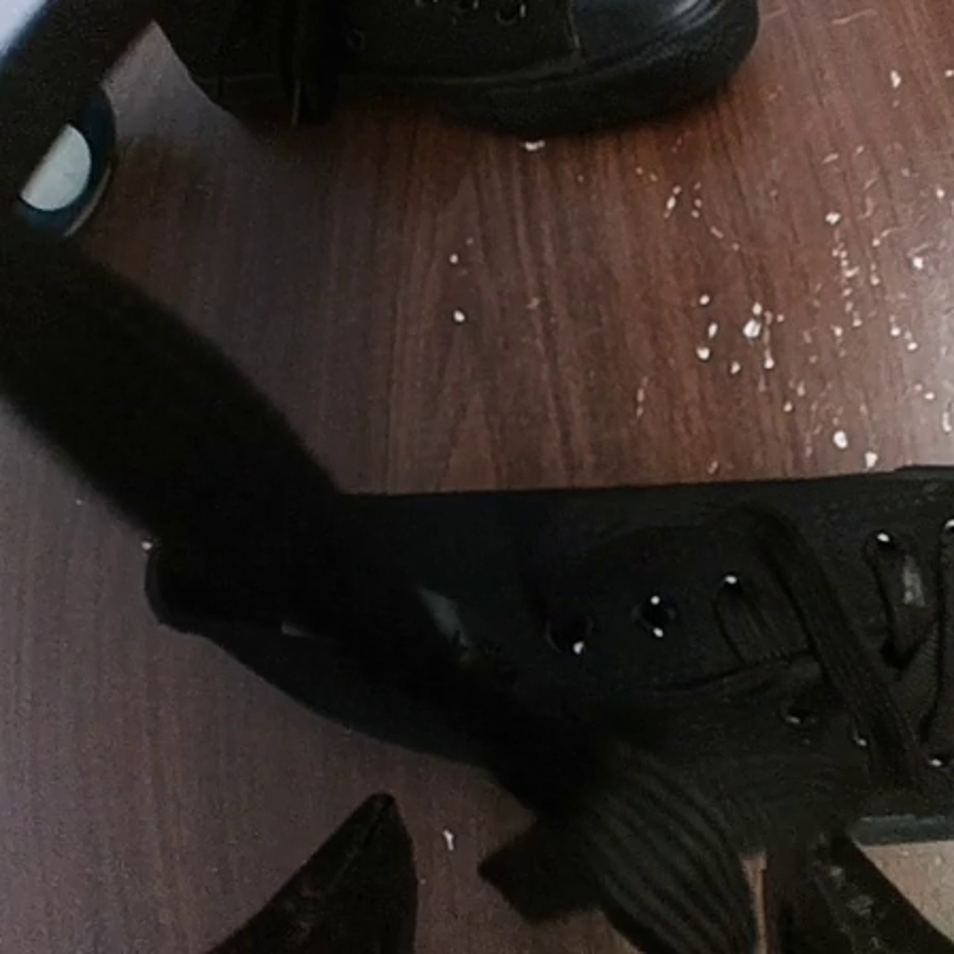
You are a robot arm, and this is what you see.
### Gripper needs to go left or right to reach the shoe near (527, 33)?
left

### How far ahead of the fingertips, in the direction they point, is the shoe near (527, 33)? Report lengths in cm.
17 centimetres

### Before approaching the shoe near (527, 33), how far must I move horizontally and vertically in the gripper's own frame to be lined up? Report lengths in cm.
left: 2 centimetres, up: 13 centimetres

